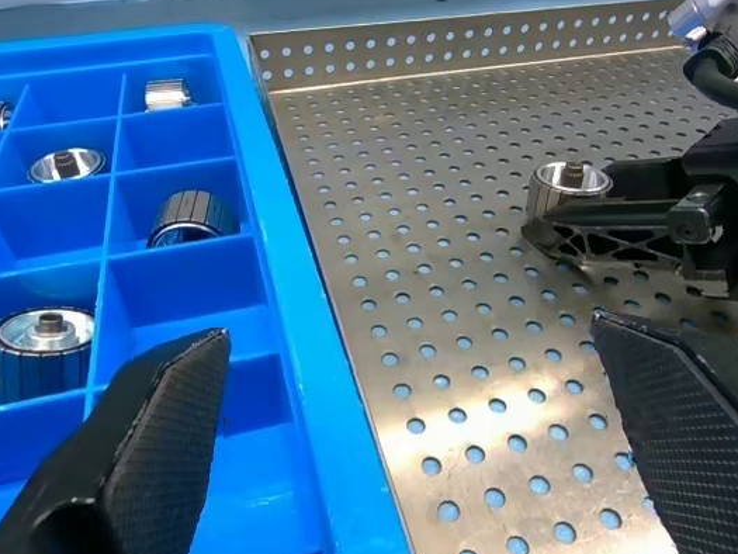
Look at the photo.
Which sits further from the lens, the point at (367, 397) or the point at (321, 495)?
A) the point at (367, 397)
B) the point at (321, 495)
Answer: A
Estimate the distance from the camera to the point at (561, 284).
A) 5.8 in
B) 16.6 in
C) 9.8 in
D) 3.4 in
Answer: C
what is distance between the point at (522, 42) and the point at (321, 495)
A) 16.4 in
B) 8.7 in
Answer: A
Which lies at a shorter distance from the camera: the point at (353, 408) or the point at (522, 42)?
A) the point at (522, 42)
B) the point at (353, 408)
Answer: B
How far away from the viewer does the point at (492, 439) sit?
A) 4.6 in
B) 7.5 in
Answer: B
